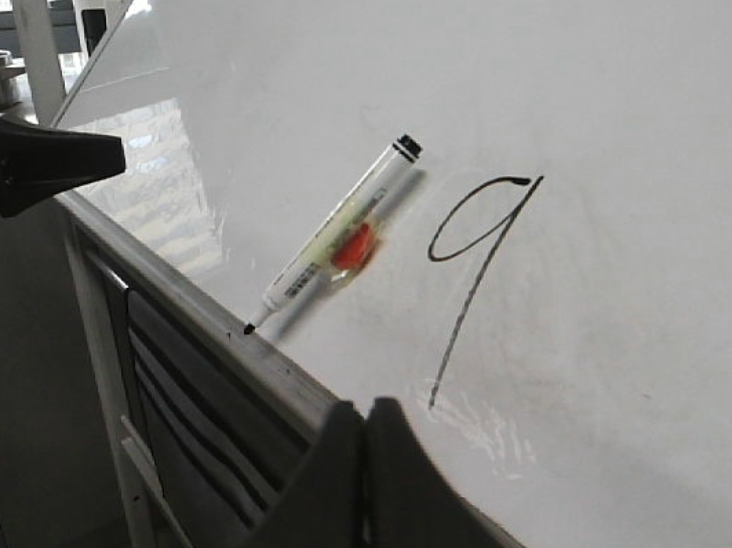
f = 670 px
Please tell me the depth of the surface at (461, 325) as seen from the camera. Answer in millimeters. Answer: ~305 millimeters
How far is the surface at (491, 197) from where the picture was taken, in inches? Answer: ~12.7 inches
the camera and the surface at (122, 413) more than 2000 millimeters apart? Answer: nope
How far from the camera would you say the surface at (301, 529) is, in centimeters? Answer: ~7.5 centimeters
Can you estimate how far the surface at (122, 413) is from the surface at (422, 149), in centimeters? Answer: ~81.9 centimeters
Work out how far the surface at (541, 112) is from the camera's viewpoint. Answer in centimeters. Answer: ~32.3 centimeters
